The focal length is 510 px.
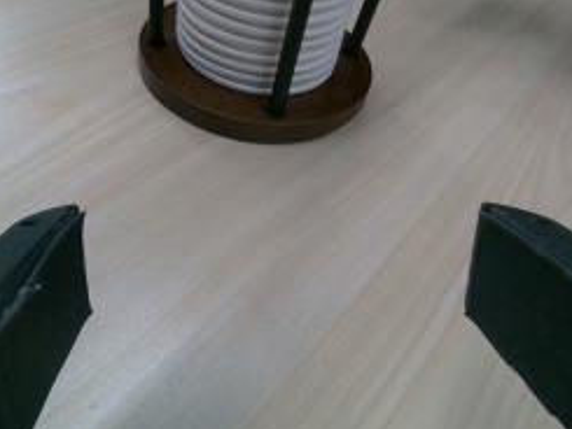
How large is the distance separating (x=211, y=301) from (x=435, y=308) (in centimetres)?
7.4

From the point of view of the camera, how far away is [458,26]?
1.047 feet

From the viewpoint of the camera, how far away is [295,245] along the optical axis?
17.7cm

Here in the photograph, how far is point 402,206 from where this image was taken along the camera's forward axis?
0.664 feet

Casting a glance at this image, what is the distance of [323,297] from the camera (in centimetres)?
16.6

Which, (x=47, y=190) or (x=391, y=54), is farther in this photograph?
(x=391, y=54)

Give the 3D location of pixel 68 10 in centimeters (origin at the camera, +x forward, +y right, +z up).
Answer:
(23.7, -10.8, 10.1)

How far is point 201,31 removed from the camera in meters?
0.196

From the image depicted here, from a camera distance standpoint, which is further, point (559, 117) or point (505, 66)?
point (505, 66)

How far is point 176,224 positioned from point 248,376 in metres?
0.057

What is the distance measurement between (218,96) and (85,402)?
12.5 cm

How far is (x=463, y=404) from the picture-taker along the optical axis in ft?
0.506

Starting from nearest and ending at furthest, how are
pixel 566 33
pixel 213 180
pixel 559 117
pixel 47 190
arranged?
pixel 47 190
pixel 213 180
pixel 559 117
pixel 566 33

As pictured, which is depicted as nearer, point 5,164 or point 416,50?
point 5,164

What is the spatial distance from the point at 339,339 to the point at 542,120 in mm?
180

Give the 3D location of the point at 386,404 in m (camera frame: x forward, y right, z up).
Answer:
(0.148, 0.028, -0.054)

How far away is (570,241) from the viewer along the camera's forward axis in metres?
0.082

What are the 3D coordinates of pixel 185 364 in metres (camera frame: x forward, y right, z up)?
(0.140, -0.028, -0.042)

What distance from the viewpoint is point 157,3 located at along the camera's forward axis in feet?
0.669

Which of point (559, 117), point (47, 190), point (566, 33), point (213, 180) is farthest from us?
point (566, 33)

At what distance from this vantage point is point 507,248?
87 millimetres

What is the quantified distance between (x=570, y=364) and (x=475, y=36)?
0.283 meters

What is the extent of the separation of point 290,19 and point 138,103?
7.3cm
